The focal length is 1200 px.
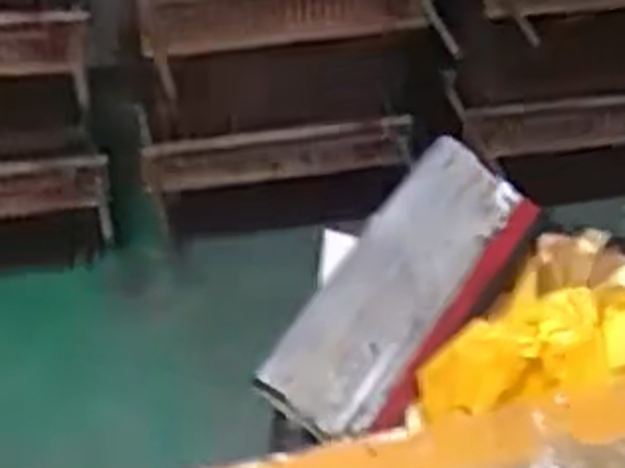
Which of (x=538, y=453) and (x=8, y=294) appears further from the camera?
(x=8, y=294)

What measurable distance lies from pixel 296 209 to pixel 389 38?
0.342 meters

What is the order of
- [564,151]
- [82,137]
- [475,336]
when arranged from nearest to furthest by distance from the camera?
1. [475,336]
2. [82,137]
3. [564,151]

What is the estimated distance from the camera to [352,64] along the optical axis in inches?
71.18

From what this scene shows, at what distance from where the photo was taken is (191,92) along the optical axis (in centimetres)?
180.2

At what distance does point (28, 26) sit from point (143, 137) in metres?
0.287

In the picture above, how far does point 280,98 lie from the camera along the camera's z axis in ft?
6.028

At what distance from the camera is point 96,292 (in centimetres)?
188.3

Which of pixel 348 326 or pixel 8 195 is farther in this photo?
pixel 8 195

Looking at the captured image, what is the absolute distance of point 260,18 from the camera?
5.662 feet

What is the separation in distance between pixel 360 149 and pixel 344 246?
2.738 ft

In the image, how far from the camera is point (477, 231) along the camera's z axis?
111.8 cm

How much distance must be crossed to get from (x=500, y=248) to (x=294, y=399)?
283 mm

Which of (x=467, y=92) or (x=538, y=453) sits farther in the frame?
(x=467, y=92)

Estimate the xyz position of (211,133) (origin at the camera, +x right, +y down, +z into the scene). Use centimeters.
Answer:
(-15.5, -15.4, 187.5)

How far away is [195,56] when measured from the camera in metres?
1.763

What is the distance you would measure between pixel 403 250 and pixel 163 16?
759 mm

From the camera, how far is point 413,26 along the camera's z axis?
1.795m

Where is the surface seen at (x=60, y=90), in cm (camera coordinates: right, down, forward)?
(-34.7, -19.8, 170.0)

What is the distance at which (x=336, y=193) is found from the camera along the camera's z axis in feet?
6.411

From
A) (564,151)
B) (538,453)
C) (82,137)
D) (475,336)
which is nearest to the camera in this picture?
(538,453)

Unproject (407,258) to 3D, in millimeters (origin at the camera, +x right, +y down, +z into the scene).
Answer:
(86, 22, 1072)

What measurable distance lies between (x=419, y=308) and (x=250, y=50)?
31.54 inches
